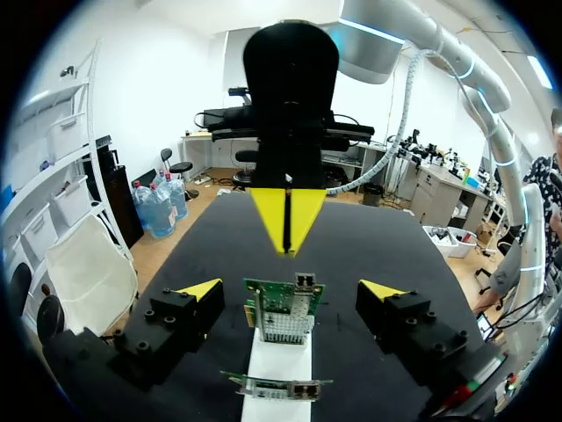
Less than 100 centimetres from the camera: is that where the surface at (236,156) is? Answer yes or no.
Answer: no
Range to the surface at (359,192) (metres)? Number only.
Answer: 2.576
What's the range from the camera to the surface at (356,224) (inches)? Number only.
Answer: 19.4
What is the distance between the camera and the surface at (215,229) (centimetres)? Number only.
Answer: 42.4
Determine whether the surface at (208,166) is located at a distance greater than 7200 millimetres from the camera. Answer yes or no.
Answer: no
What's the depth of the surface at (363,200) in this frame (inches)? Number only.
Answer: 89.7
